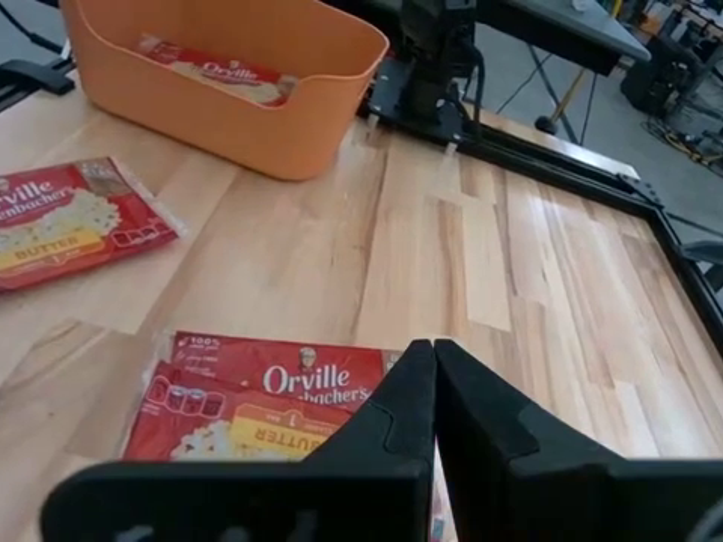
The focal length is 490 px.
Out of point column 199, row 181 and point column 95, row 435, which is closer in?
point column 95, row 435

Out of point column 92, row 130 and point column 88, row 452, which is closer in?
point column 88, row 452

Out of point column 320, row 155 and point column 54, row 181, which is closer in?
point column 54, row 181

